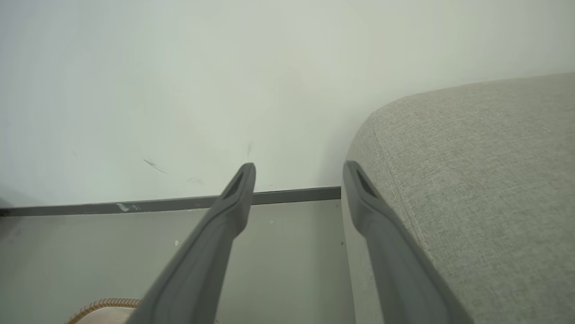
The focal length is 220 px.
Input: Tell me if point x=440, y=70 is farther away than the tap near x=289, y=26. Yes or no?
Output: Not found.
Input: camera to the dark baseboard near x=278, y=196 distance pls
Output: 60.7 centimeters.
Input: Guess how far point x=490, y=74 is from the lens.
Output: 35.8 centimeters.
